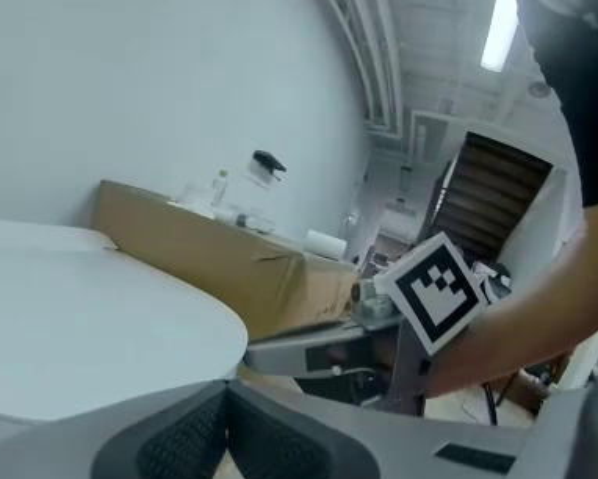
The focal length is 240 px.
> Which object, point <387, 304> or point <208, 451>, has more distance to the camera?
point <387, 304>
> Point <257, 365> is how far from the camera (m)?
approximately 0.181 m
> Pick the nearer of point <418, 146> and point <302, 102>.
point <302, 102>
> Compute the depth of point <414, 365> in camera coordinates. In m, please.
approximately 0.162 m
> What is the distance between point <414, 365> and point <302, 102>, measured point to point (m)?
approximately 1.922 m
